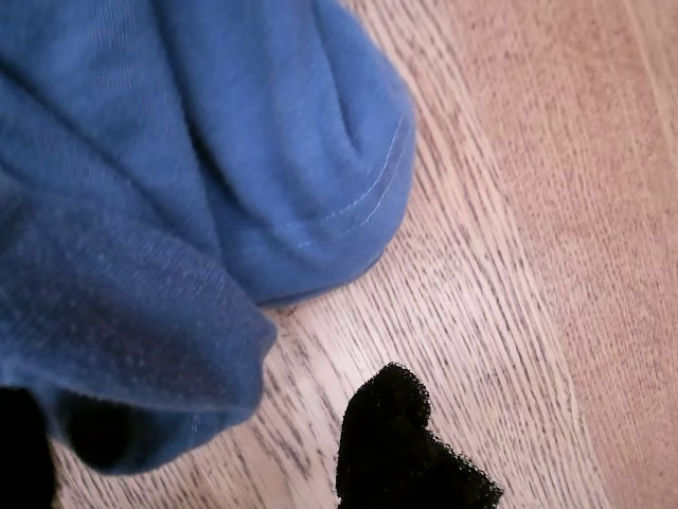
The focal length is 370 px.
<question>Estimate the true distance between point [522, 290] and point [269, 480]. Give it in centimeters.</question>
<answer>11.7 cm or so.</answer>
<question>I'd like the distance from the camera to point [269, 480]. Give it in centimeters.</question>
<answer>Point [269, 480] sits about 13.3 cm away.</answer>
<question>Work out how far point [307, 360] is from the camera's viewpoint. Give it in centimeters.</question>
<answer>12.9 cm.</answer>
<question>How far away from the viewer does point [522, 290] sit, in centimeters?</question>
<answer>13.9 cm from the camera.</answer>
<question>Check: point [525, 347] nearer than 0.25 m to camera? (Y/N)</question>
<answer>Y</answer>
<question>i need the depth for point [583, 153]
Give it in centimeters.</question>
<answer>I'd estimate 13.2 cm.</answer>
